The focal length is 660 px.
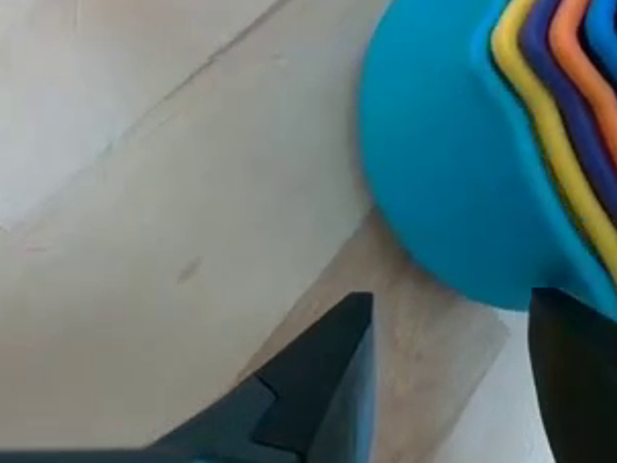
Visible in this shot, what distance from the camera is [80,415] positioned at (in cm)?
10.8

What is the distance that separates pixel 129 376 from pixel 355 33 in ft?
0.26

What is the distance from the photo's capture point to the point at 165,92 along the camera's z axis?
119mm

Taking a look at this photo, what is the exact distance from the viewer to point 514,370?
0.491 ft

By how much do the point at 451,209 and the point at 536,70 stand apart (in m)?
0.03

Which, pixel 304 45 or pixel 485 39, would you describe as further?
pixel 304 45

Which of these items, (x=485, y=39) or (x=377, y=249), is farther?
(x=377, y=249)

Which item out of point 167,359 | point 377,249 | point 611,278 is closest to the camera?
point 611,278

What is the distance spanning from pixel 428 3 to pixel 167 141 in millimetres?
53

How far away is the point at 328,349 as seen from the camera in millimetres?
82

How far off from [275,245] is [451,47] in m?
0.05

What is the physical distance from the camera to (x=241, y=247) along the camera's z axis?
12.2cm

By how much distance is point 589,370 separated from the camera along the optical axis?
7.8 cm

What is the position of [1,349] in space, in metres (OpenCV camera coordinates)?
(-0.045, 0.017, 0.104)

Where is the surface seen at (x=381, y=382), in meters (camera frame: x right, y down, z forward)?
(0.015, 0.030, 0.133)

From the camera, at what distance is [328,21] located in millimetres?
135

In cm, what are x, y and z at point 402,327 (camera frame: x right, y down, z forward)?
(2.0, 2.0, 13.7)

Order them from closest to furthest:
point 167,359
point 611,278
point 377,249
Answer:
point 611,278 < point 167,359 < point 377,249

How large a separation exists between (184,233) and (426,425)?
0.06 meters

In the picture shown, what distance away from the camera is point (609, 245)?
0.291ft

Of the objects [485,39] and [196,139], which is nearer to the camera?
[485,39]

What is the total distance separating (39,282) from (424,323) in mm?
74

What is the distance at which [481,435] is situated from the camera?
0.14 m
